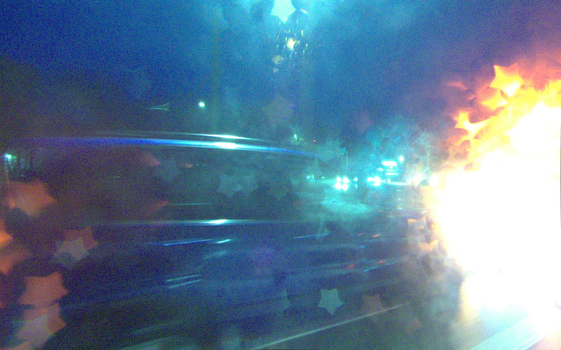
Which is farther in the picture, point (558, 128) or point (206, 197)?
point (558, 128)

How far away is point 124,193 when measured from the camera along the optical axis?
5.40 feet

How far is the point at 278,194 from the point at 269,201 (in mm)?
81

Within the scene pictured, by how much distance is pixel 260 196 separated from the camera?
219 cm

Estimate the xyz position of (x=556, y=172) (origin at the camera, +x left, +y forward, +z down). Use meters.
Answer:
(-9.93, 10.44, -0.16)

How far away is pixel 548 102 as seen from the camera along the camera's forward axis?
10605 mm

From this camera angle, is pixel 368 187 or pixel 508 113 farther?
pixel 508 113

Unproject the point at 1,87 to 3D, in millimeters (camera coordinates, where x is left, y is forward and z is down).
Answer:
(33140, 33970, -10218)

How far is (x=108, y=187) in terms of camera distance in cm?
159

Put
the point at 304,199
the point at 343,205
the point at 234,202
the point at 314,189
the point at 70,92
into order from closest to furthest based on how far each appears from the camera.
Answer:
1. the point at 70,92
2. the point at 304,199
3. the point at 314,189
4. the point at 343,205
5. the point at 234,202

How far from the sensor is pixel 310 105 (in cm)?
578

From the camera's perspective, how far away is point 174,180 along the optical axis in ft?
5.58

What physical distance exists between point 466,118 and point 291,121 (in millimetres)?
18212

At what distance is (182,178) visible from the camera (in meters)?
1.78

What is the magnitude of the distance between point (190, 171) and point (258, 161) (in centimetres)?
48

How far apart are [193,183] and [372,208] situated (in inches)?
58.0

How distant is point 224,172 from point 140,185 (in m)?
0.50

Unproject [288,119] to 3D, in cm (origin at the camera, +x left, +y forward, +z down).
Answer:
(-62, 3254, -631)

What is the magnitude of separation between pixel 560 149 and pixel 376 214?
40.1ft

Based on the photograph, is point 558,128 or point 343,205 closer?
point 343,205

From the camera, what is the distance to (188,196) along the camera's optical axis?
5.69 feet

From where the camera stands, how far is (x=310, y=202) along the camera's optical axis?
6.64 ft

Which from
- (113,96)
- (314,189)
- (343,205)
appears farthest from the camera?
(343,205)
